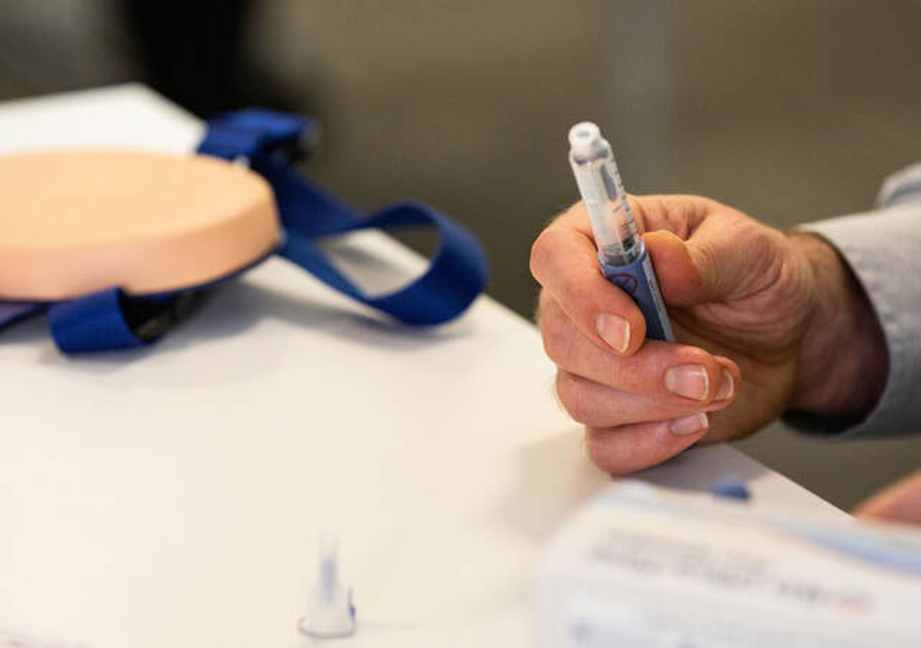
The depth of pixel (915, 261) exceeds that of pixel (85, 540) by 15 centimeters.
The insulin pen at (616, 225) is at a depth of 60 centimeters.
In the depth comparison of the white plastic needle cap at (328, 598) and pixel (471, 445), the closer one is the white plastic needle cap at (328, 598).
